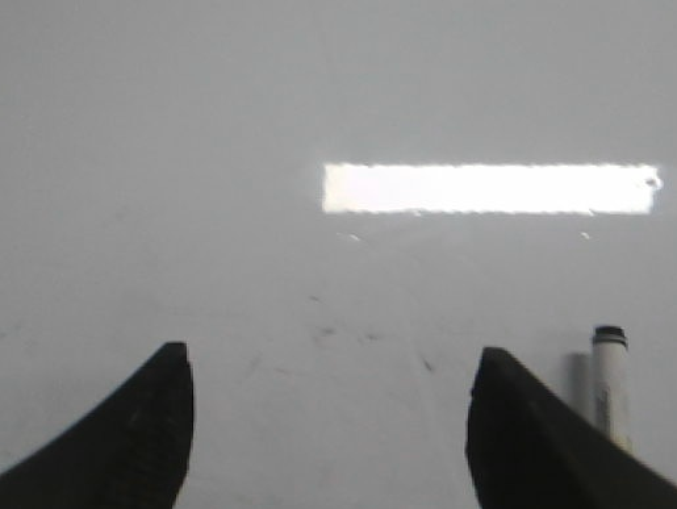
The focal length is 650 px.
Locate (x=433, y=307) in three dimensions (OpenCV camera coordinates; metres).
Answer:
(0.046, 0.025, 0.319)

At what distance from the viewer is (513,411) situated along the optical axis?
0.095 m

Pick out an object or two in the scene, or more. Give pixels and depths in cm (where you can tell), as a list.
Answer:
- marker (607, 383)
- board (310, 46): 36.5 cm

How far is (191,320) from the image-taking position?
1.009 feet

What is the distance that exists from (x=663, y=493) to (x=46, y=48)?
0.366 meters

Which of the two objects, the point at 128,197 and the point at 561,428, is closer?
the point at 561,428

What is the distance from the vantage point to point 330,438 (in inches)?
11.63

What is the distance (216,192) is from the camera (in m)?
0.330

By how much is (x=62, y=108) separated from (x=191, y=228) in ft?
0.322

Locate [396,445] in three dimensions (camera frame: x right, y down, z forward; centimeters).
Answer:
(2.6, 8.4, 29.7)

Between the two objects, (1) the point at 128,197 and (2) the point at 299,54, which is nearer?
(1) the point at 128,197

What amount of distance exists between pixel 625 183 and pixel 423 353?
14.9 centimetres

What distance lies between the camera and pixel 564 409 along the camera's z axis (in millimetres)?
92

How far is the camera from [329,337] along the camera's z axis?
1.017ft

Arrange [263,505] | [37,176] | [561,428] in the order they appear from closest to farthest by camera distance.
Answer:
[561,428]
[263,505]
[37,176]

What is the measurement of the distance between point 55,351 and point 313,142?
0.527ft

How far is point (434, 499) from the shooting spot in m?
0.292

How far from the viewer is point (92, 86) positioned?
0.345 m
